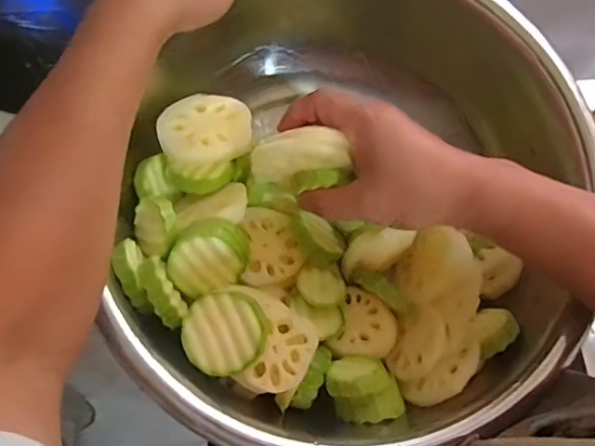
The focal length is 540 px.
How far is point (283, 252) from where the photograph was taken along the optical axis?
0.421 meters

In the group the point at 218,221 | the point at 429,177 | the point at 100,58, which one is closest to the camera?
the point at 100,58

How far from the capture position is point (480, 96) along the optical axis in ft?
1.474

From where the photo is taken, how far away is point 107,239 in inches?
11.67

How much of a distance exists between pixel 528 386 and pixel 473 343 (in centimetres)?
4.1

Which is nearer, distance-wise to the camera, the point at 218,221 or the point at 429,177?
the point at 429,177

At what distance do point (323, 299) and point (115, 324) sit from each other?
0.479 ft

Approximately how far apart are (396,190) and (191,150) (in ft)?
0.506

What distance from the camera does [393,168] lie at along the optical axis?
0.342m

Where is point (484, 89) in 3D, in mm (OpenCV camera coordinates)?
(153, -109, 444)

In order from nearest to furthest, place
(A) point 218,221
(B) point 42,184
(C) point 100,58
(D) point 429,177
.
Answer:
(B) point 42,184 < (C) point 100,58 < (D) point 429,177 < (A) point 218,221

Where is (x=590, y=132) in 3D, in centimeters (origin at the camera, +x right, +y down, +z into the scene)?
(20.9, -6.5, 39.2)

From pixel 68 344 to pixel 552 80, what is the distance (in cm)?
37.4

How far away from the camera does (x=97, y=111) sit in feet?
0.912

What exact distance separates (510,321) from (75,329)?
293 mm

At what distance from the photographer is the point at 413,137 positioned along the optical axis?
34.0cm

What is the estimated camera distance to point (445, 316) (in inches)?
15.30

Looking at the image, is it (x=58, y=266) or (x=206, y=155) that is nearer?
(x=58, y=266)

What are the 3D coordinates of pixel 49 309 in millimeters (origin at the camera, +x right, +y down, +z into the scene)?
(-120, 42, 257)

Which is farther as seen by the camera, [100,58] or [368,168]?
[368,168]

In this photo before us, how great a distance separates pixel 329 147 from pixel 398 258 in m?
0.114

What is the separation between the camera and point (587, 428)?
1.018 feet

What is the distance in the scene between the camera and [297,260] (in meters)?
0.422
